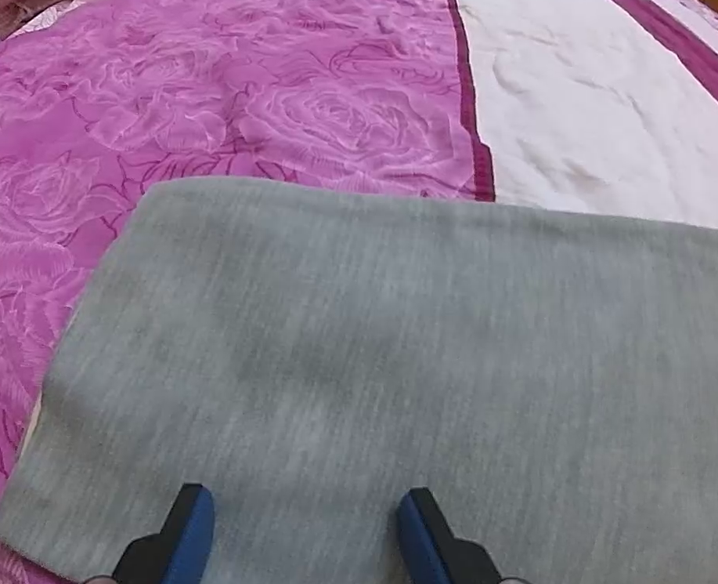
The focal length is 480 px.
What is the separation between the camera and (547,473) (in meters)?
0.12

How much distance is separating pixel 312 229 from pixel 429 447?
8.0cm

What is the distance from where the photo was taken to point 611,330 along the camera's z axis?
156 mm

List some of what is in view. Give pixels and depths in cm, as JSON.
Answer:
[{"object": "white strip", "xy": [581, 90], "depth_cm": 30.2}, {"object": "grey pants", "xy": [401, 373], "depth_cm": 13.5}, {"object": "purple rose-pattern cover", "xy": [182, 74], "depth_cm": 26.2}]

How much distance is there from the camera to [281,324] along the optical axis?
0.14 metres

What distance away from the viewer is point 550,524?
4.44 inches

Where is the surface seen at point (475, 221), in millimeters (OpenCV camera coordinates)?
(43, -27, 173)

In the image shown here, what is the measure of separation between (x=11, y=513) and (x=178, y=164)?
0.16 meters

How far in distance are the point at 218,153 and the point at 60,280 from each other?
9.1 centimetres

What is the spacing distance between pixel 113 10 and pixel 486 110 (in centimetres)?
37.8

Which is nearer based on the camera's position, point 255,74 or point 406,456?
point 406,456

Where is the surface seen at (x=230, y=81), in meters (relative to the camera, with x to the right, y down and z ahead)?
(-0.069, -0.124, 0.251)

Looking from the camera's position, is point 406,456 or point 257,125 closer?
point 406,456

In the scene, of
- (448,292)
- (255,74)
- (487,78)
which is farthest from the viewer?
(487,78)

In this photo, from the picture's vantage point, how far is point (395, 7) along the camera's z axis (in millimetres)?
383

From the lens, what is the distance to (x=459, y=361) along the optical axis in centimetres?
14.0

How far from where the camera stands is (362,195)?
0.566 feet

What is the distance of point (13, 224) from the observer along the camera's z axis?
15.9 cm
